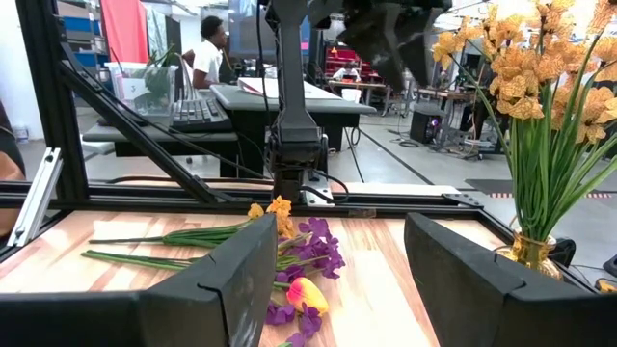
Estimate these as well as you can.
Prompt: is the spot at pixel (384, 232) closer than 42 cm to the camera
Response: No

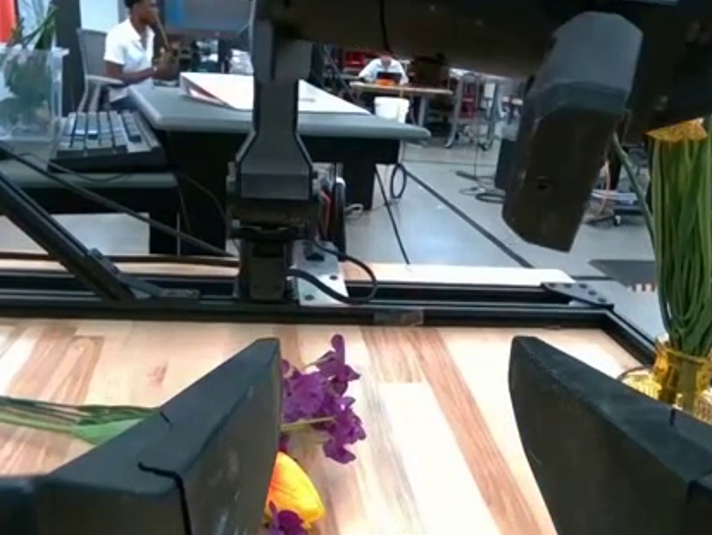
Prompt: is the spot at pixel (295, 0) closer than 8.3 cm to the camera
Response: No

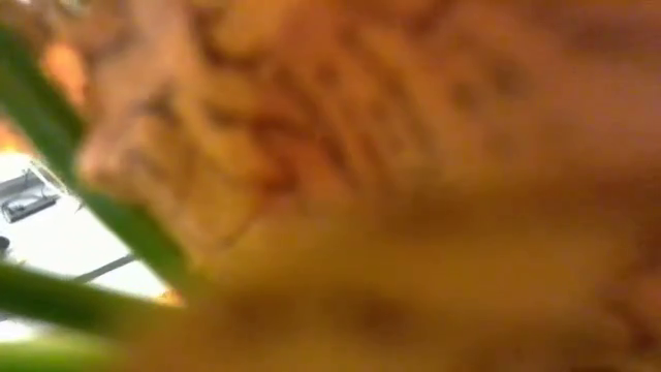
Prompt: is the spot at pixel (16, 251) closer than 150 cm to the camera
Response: No

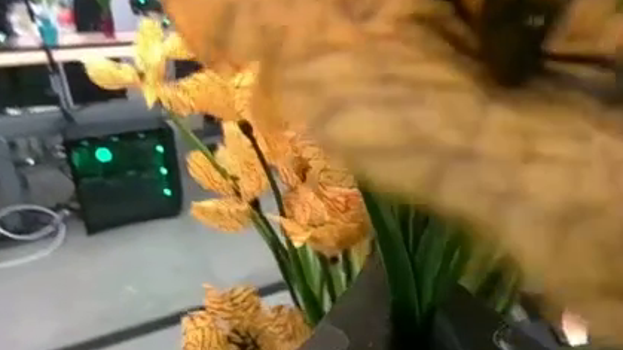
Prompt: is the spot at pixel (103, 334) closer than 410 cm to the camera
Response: Yes

